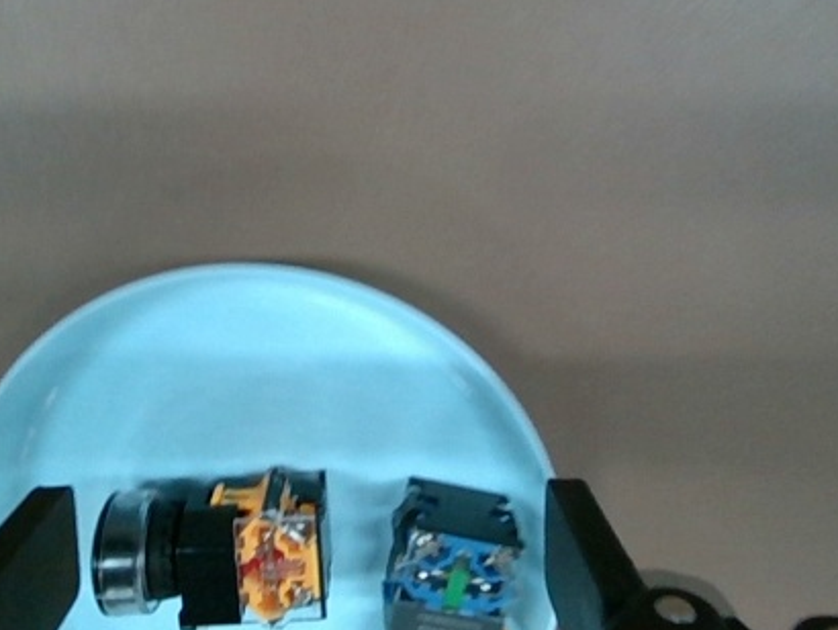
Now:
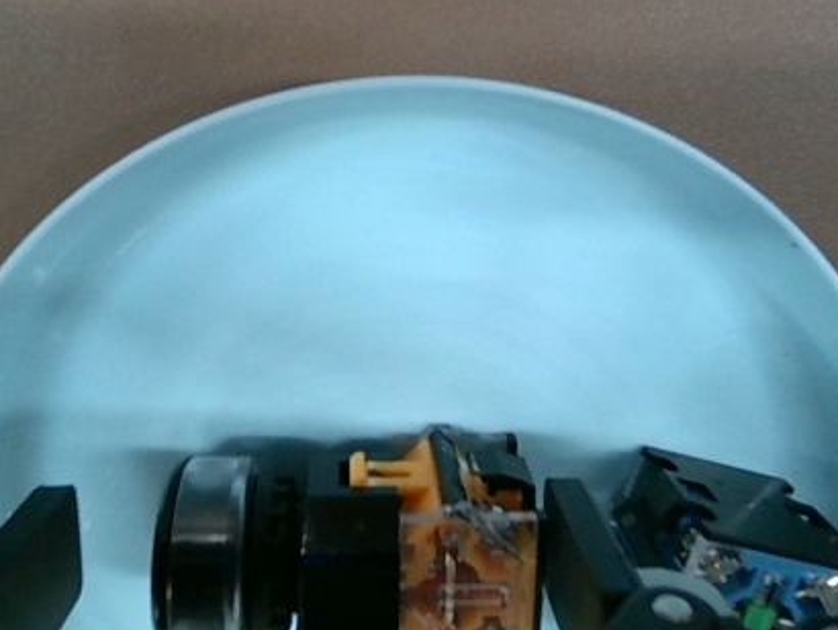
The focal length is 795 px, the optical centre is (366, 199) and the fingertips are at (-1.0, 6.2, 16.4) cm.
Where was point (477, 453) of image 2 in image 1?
[296, 483]
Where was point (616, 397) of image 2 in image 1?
[392, 448]
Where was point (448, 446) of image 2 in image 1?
[279, 479]
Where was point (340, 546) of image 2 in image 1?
[199, 540]
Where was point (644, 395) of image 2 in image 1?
[408, 447]
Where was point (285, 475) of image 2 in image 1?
[173, 499]
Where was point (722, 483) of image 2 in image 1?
[451, 497]
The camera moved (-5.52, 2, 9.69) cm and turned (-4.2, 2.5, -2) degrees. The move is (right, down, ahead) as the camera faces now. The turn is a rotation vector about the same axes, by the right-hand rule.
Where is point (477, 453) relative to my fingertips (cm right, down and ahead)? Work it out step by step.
In image 1: (296, 483)
Lens distortion: small
Corrected for the turn = (296, 483) rotated by (4.2, -2.5, 2) degrees = (254, 417)
Parallax in x = 254 − 477 = -223 px
Pixels from centre = 254 − 366 = -112 px
Depth = (focal length × move right − pixels from centre × move ahead) / parallax = (795 × (-5.52) − (-112) × 9.69) / (-223) = (-4388.4 − (-1085.28)) / (-223) = -3303.12 / (-223) = 14.8 cm
Right of the camera = (x − centre x) × depth / focal length = (477 − 366) × 14.8 / 795 = 2.1 cm
Down from the camera = (y − centre y) × depth / focal length = (453 − 199) × 14.8 / 795 = 4.7 cm
Offset = (right, down, depth) − fingertips = (2.1, 4.7, 14.8) − (-1.0, 6.2, 16.4) = (3.1, -1.5, -1.6) cm
Between the fingers? maybe
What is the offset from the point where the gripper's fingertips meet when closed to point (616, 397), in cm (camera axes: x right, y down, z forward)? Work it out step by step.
In image 1: (392, 448)
Lens distortion: small
Corrected for the turn = (392, 448) rotated by (4.2, -2.5, 2) degrees = (350, 385)
Parallax in x = 350 − 616 = -266 px
Pixels from centre = 350 − 366 = -16 px
Depth = (focal length × move right − pixels from centre × move ahead) / parallax = (795 × (-5.52) − (-16) × 9.69) / (-266) = (-4388.4 − (-155.04)) / (-266) = -4233.36 / (-266) = 15.9 cm
Right of the camera = (x − centre x) × depth / focal length = (616 − 366) × 15.9 / 795 = 5.0 cm
Down from the camera = (y − centre y) × depth / focal length = (397 − 199) × 15.9 / 795 = 4.0 cm
Offset = (right, down, depth) − fingertips = (5.0, 4.0, 15.9) − (-1.0, 6.2, 16.4) = (6.0, -2.2, -0.5) cm
Between the fingers? no
